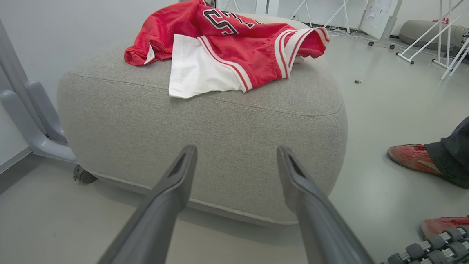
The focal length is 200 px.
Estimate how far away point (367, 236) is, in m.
0.490
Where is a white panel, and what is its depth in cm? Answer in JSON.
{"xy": [194, 71], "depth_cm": 32.5}
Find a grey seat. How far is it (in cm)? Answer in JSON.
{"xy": [214, 122], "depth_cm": 30.2}
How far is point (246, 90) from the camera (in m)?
0.300
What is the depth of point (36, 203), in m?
0.483
